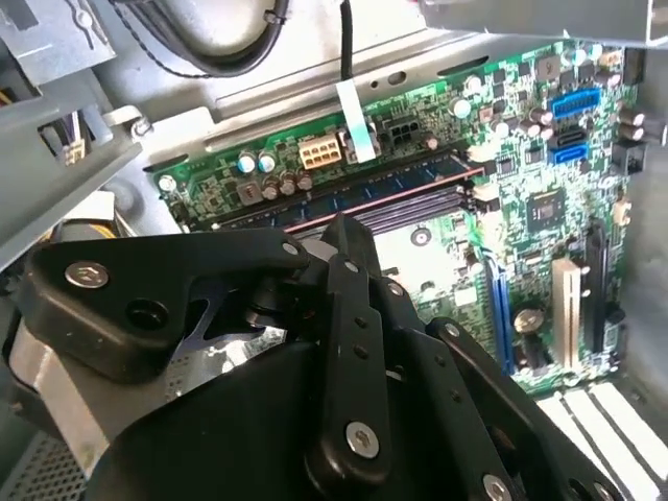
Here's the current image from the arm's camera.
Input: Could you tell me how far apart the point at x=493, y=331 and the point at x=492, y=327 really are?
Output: The distance is about 0.4 cm.
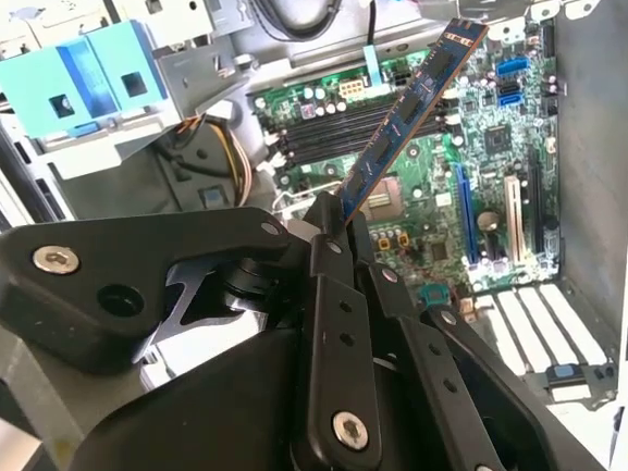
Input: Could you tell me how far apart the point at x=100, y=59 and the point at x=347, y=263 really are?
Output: The distance is about 17.7 cm.
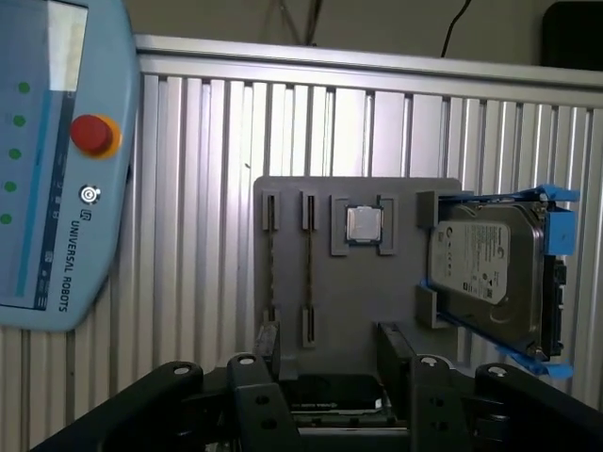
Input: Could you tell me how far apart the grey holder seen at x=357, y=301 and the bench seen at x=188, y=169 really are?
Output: The distance is about 20.7 cm.
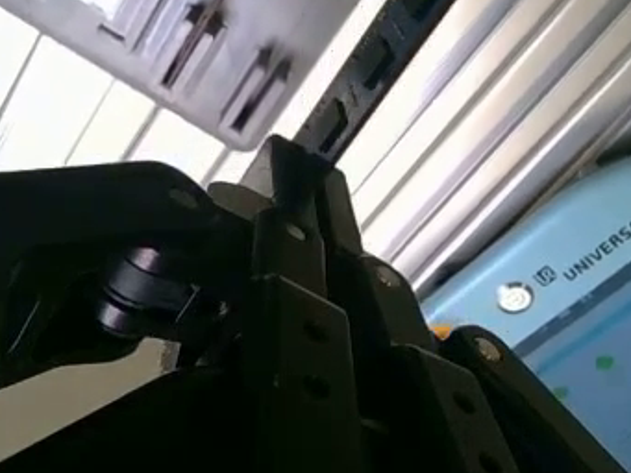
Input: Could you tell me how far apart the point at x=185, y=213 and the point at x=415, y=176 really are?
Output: The distance is about 26.2 cm.
